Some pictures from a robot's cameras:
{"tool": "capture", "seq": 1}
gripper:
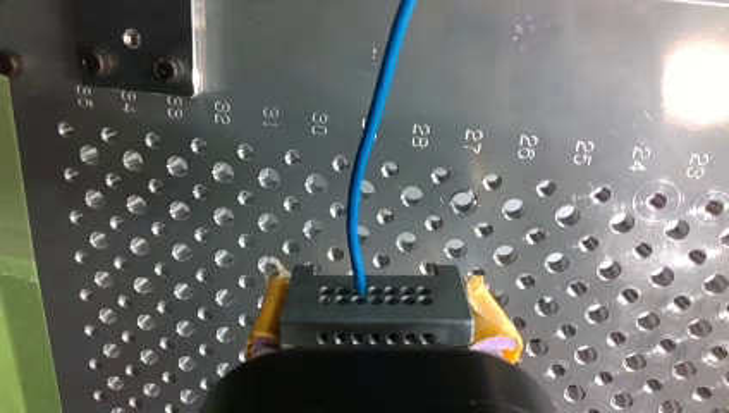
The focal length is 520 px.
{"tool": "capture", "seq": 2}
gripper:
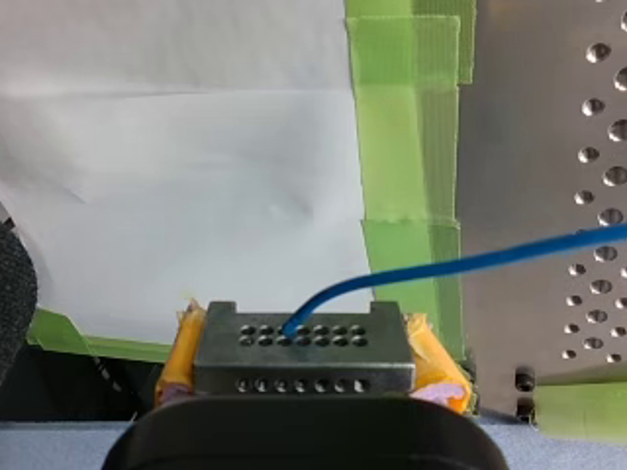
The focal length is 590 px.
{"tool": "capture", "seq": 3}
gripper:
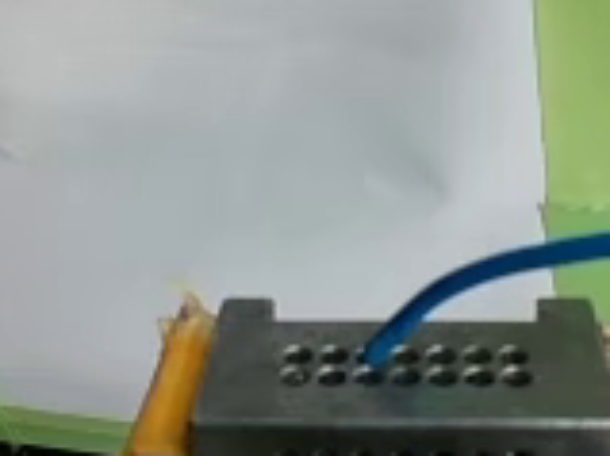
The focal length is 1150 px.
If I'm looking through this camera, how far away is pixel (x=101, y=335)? Around 0.410 meters.
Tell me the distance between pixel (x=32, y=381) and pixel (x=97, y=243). 0.097 meters or so.
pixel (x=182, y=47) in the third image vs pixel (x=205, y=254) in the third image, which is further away Pixel (x=205, y=254) in the third image is more distant.
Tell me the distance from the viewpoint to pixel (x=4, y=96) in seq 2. 0.316 meters, roughly.
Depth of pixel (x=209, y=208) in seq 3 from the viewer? Looks like 0.338 meters.
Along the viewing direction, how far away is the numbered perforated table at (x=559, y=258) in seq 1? It's 0.207 meters away.
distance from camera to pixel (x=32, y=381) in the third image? The depth is 0.447 meters.
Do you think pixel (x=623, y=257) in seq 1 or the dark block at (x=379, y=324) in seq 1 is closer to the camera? It looks like the dark block at (x=379, y=324) in seq 1 is nearer.
